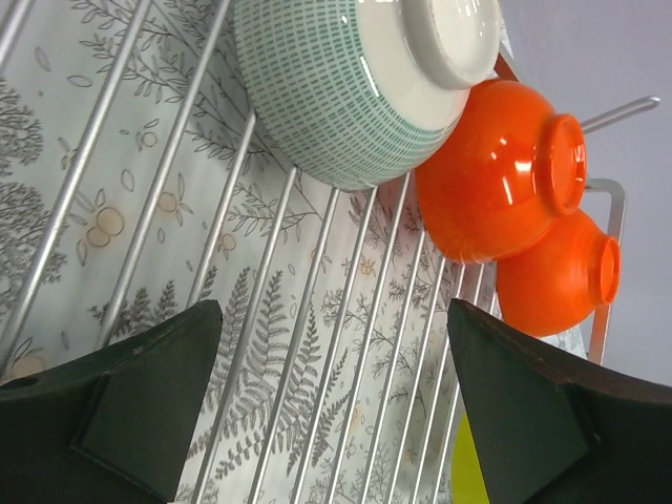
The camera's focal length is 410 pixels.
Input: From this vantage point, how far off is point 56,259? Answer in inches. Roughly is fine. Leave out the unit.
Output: 6
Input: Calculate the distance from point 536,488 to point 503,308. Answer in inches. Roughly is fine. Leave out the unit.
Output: 9
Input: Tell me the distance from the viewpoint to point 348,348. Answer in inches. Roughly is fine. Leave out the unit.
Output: 10
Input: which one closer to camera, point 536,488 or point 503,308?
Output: point 536,488
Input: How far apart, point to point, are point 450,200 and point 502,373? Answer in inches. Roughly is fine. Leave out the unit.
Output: 5
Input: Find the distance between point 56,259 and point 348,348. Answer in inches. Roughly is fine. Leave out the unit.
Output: 6
